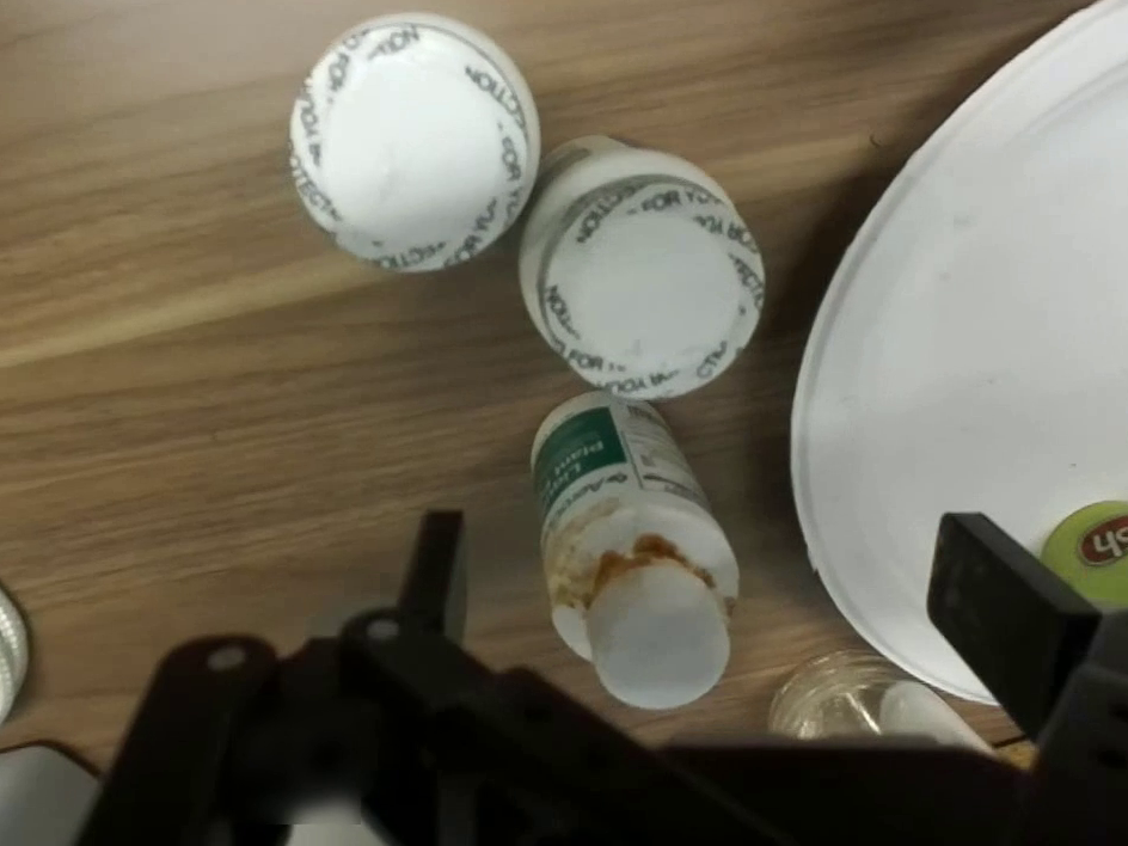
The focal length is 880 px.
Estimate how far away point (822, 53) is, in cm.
22.0
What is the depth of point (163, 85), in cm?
21.5
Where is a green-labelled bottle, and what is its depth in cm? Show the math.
Position in the image: (630, 510)
Edge pixels: (543, 566), (724, 534)
Apparent span = √((724 − 543)² + (566 − 534)²) = 184 px
Real span ≈ 3.9 cm
Depth = focal length × real span / apparent span = 880 × 3.9 / 184 = 18.7 cm
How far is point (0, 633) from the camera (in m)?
0.26
